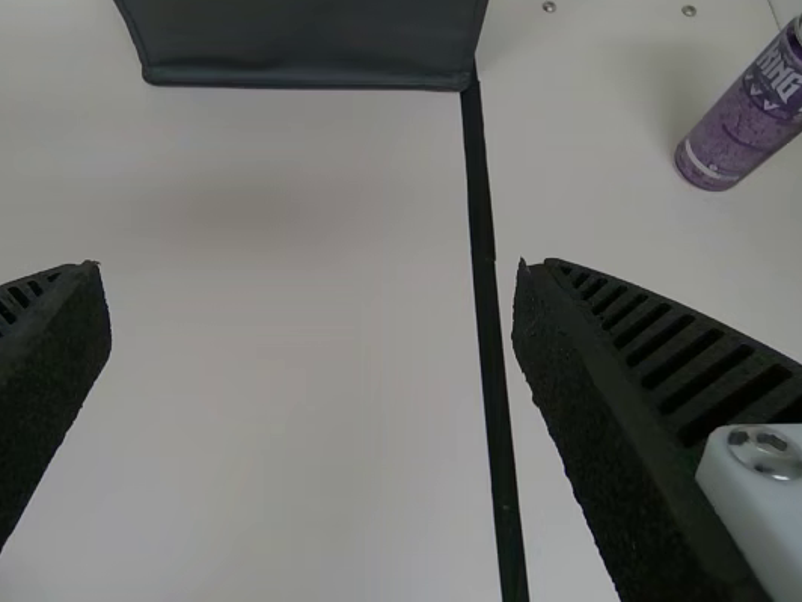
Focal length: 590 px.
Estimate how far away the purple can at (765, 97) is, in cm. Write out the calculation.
Physical span ≈ 5.5 cm
Edges: (741, 75), (801, 130)
Apparent span = √((801 - 741)² + (130 - 75)²) = 81 px
Distance = focal length × physical span / apparent span = 590 × 5.5 / 81 = 40.1 cm
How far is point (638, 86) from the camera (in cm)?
54.6
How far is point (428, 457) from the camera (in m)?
0.408
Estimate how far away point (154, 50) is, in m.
0.513
